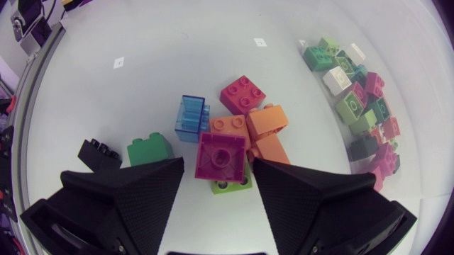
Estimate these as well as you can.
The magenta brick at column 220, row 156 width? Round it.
~0.03 meters
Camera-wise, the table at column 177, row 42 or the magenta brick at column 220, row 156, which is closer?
the magenta brick
